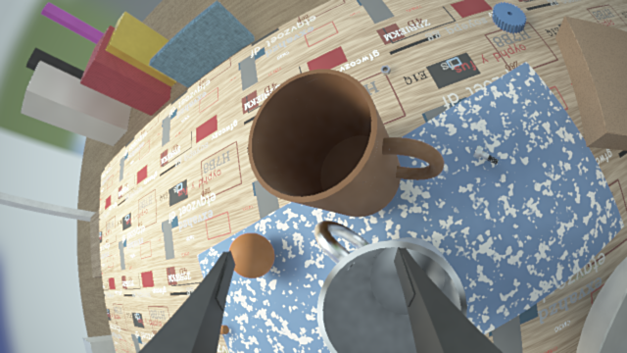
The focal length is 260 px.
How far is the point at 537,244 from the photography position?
0.155 meters

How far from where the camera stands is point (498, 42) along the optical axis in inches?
7.94

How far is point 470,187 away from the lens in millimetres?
194

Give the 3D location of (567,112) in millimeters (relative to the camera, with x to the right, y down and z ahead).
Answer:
(253, -64, 157)

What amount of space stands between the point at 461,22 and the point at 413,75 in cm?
10.1

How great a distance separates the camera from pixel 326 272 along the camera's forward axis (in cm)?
23.4

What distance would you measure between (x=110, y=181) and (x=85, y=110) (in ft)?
7.474

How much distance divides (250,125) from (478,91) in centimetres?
27.0

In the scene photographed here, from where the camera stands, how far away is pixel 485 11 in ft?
0.696

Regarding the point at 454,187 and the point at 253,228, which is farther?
the point at 253,228

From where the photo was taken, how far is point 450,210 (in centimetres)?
19.9

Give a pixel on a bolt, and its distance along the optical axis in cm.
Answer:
[484,155], 18.7 cm

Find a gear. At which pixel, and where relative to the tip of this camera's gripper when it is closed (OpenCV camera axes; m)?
[508, 18], offset (0.218, -0.211, 0.083)

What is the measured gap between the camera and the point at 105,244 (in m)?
0.469

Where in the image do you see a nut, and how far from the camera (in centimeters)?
(385,68), 25.1 centimeters

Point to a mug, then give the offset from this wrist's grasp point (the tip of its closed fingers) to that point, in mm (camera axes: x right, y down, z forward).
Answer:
[375, 293], offset (55, 70, 103)

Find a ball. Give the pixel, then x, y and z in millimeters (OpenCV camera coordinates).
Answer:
(252,255), at (-57, 73, 225)

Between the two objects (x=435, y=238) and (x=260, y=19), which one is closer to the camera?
(x=435, y=238)

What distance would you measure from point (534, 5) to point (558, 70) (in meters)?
0.105

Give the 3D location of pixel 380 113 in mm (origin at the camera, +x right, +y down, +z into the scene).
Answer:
(68, -64, 246)

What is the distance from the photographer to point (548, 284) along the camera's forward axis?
0.464 ft

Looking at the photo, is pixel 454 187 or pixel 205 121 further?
pixel 205 121
